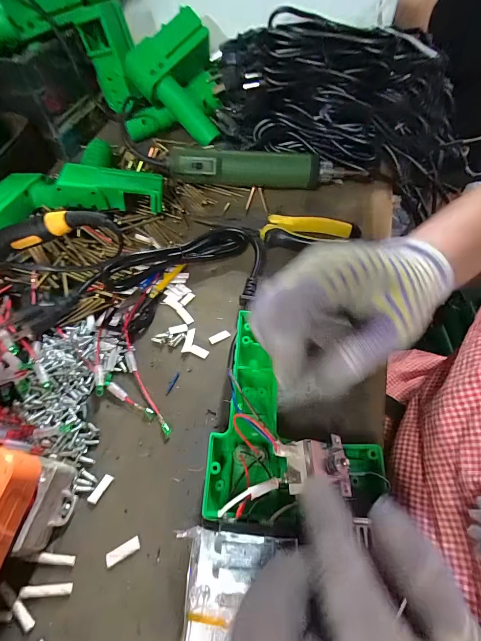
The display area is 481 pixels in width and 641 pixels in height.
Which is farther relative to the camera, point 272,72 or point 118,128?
point 118,128

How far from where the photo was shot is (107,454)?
0.794 ft

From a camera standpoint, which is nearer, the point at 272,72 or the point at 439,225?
the point at 439,225

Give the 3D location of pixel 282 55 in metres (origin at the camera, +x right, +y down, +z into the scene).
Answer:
(0.052, -0.333, 0.395)

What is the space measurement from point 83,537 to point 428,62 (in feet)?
2.059

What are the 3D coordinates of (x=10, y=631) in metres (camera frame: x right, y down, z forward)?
(-0.140, 0.189, 0.191)

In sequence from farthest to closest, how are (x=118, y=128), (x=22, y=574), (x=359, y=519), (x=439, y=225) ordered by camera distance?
(x=118, y=128) > (x=439, y=225) > (x=22, y=574) > (x=359, y=519)

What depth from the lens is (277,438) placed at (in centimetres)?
21.7

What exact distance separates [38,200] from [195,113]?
23.6 centimetres

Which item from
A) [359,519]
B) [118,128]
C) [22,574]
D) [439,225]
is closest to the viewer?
[359,519]

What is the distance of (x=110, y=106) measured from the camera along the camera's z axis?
1.531 ft

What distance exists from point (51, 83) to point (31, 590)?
20.73 inches

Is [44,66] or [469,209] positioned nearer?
[469,209]

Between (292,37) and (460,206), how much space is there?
302 mm

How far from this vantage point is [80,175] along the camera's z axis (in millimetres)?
342

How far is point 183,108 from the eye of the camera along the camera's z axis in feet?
1.394

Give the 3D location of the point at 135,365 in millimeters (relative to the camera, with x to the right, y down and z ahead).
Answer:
(-94, 40, 280)

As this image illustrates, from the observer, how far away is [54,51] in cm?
38.4

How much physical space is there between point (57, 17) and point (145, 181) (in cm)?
28.7

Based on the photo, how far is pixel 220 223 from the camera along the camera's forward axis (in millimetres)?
367

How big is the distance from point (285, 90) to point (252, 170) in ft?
0.398

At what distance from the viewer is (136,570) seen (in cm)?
20.3

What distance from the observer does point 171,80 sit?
41.9 cm
